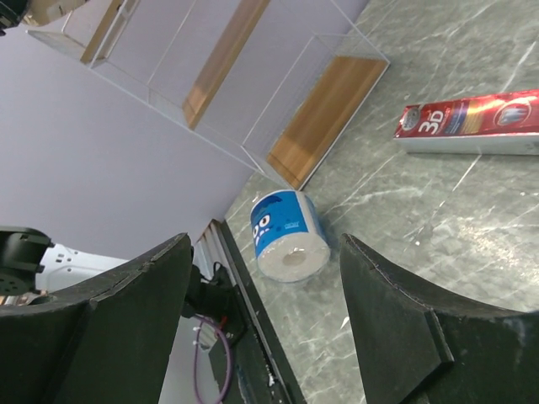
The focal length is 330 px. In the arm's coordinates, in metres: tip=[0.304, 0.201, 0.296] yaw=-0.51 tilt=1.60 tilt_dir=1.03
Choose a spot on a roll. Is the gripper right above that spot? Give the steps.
Roll: pixel (290, 246)
Spot straight below the gripper: (513, 366)
Offset right in the picture ≈ -0.183 m
Offset up in the picture ≈ 0.177 m
Picture right, in the arm's axes = (cos(yaw), sin(yaw)) = (cos(-0.51), sin(-0.51)) = (0.873, -0.488)
Picture up, in the arm's axes = (-sin(yaw), cos(yaw)) = (0.488, 0.873)
Move = offset right * picture right + offset up * picture up = -0.183 * (0.873, -0.488) + 0.177 * (0.488, 0.873) = (-0.073, 0.244) m
Goal = tip + move = (0.304, 0.201) + (-0.073, 0.244) = (0.231, 0.445) m
Length of the move = sqrt((-0.073)^2 + 0.244^2) = 0.255 m
Lined up (within 0.02 m)? 0.255 >= 0.02, so no
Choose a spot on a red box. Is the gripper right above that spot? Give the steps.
Red box: pixel (498, 124)
Spot straight below the gripper: (513, 366)
Offset right in the picture ≈ 0.098 m (measured parallel to the ground, though from here the point appears left of the landing spot)
Offset up in the picture ≈ 0.212 m
Picture right, in the arm's axes = (cos(yaw), sin(yaw)) = (cos(-0.51), sin(-0.51)) = (0.873, -0.488)
Picture up, in the arm's axes = (-sin(yaw), cos(yaw)) = (0.488, 0.873)
Move = offset right * picture right + offset up * picture up = 0.098 * (0.873, -0.488) + 0.212 * (0.488, 0.873) = (0.189, 0.137) m
Goal = tip + move = (0.304, 0.201) + (0.189, 0.137) = (0.493, 0.338) m
Length of the move = sqrt(0.189^2 + 0.137^2) = 0.233 m
Lined up (within 0.02 m)? 0.233 >= 0.02, so no
